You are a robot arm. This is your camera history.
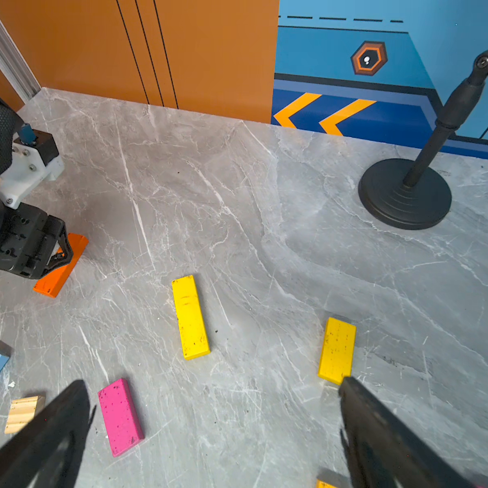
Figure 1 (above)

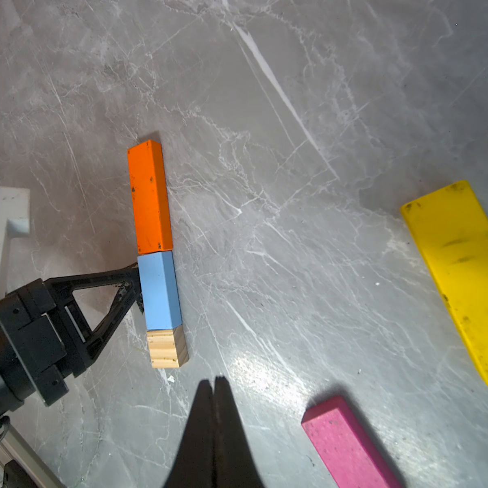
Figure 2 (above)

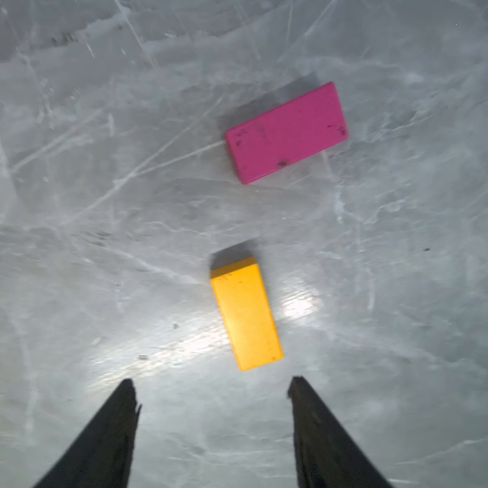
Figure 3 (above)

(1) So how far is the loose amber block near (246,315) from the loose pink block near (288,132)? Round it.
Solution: 4 inches
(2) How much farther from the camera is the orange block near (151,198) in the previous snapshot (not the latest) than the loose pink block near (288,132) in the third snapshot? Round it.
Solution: 3 inches
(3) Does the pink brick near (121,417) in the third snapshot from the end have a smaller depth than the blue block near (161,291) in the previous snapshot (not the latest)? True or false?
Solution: False
